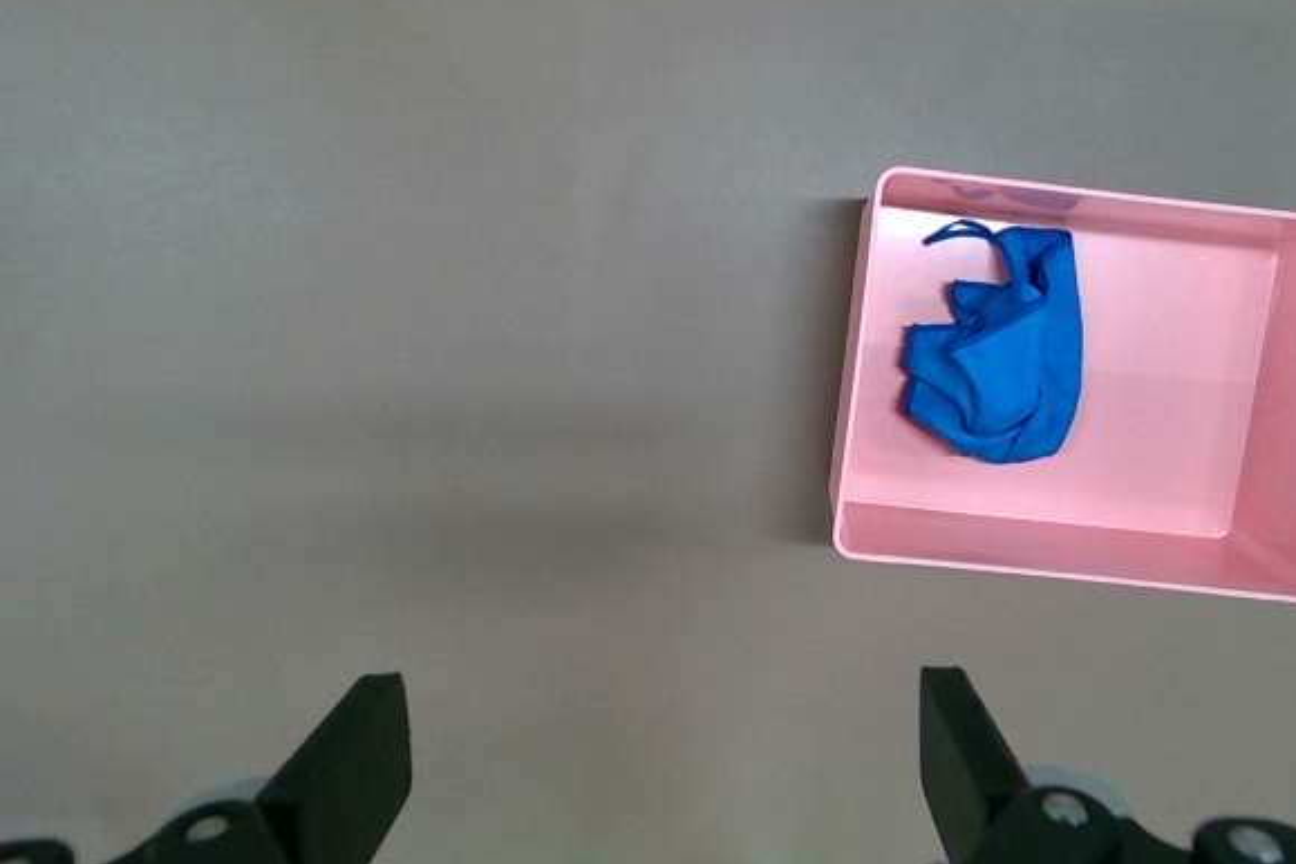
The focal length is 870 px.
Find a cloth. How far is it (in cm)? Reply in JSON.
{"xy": [997, 377], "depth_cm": 58.5}
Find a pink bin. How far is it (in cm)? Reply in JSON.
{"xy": [1236, 321], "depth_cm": 62.3}
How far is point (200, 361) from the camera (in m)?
0.629
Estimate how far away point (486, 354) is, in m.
0.627
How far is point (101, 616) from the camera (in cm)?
65.2
